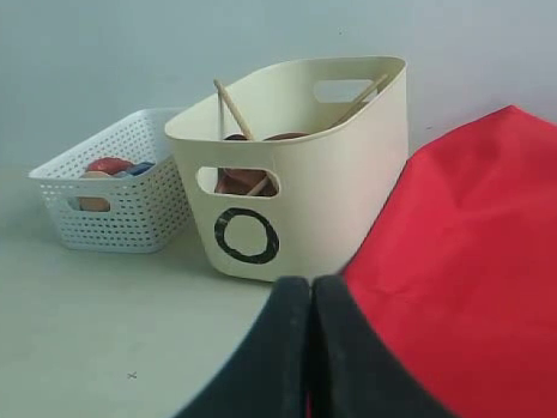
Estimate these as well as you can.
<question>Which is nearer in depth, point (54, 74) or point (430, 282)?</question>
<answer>point (430, 282)</answer>
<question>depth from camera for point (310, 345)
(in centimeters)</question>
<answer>about 10.1 centimetres</answer>
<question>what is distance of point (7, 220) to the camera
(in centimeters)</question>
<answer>about 75.5 centimetres</answer>
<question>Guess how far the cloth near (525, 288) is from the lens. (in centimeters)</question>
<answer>about 44.9 centimetres</answer>
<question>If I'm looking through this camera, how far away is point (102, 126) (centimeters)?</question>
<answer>about 85.6 centimetres</answer>
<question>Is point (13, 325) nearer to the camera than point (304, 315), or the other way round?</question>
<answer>point (304, 315)</answer>
